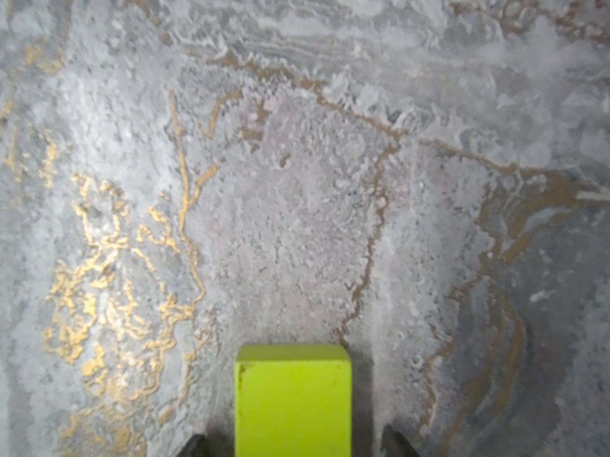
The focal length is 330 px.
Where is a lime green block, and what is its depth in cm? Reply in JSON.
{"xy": [291, 381], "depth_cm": 8.1}
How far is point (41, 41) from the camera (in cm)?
8.9
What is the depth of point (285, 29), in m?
0.091
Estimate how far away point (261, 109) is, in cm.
9.2
